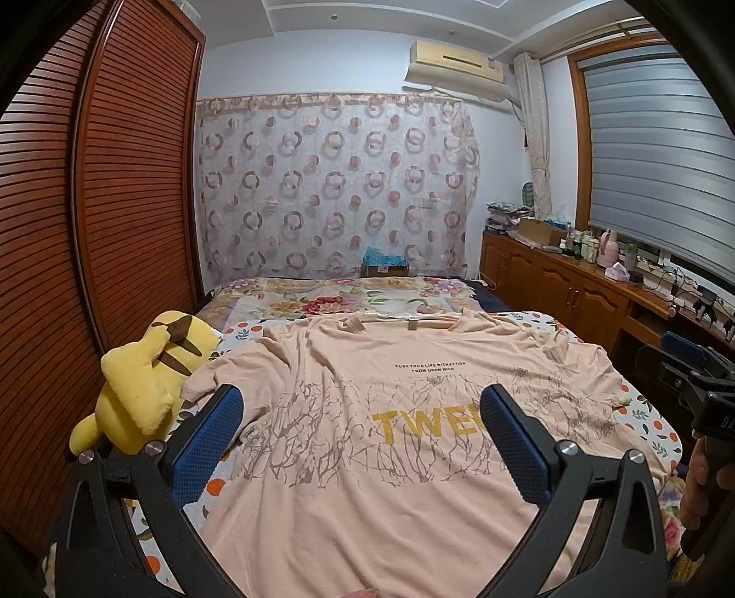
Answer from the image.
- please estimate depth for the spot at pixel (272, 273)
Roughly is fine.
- 2.2 m
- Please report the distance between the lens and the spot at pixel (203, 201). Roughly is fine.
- 1.9 m
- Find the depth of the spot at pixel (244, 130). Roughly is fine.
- 1.7 m
